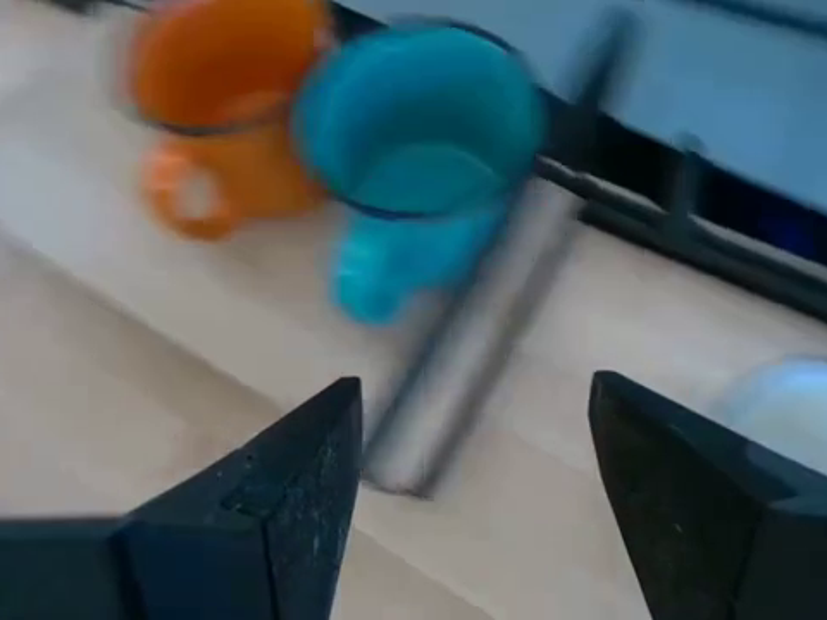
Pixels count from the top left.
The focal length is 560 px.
Input: Tell me whether the small orange mug near (x=226, y=52) sits left of the fingers. Return JSON.
Output: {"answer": true}
Input: need to line up on the handle near (x=169, y=166), how much each way
Report lengths in millimetres. Return JSON. Count right and up as positive.
Output: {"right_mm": -139, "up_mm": 26}
Input: 400 millimetres forward along the gripper axis — would that still leave it short of the blue mug near (x=421, y=105)? Return JSON.
Output: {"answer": false}
Input: How far to go forward till I'm level with the handle near (x=169, y=166), in millimetres? Return JSON.
Output: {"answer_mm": 192}
Input: how far to strafe and how far to raise or lower to aim at the blue mug near (x=421, y=105)
Report lengths in millimetres. Return JSON. Count right and up as positive.
Output: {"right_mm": -12, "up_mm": 54}
Input: Tell me whether the hand should shift up or down, as the wrist camera sees it, to point at the small orange mug near (x=226, y=52). Return JSON.
Output: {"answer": "up"}
Input: Quick check: fingertips to the small orange mug near (x=226, y=52), along the approach axis, how far, in millimetres? Return JSON.
Output: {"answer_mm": 249}
